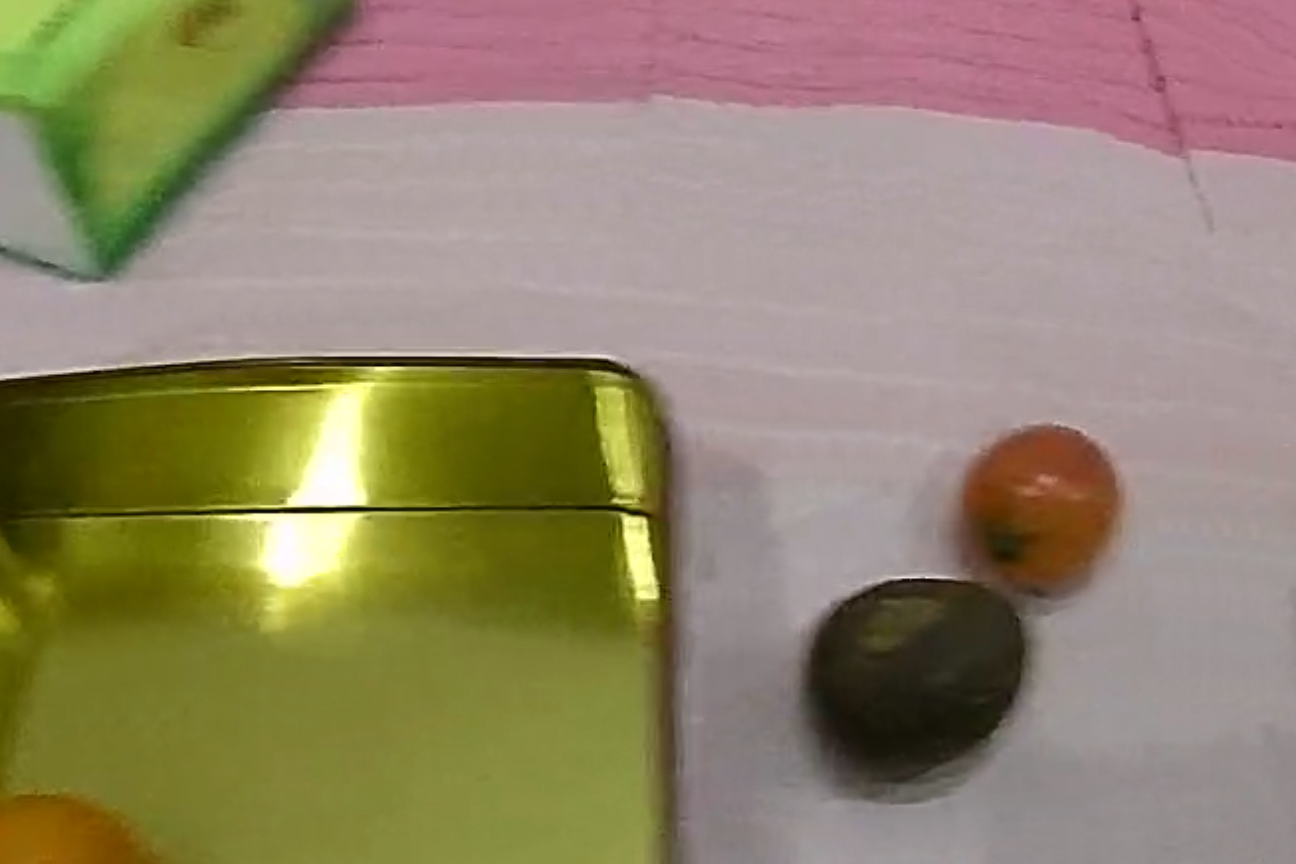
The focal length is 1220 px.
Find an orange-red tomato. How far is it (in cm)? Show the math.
Pixel: (1047, 486)
Edge pixels: (1042, 425), (1042, 591)
Size in the image = 591 - 425 = 166 px
Physical size ≈ 3.2 cm
Distance from the camera = focal length × physical size / size in the image = 1220 × 3.2 / 166 = 23.5 cm
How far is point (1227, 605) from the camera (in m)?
0.246
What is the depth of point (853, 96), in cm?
33.2
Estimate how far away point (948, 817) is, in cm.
21.9
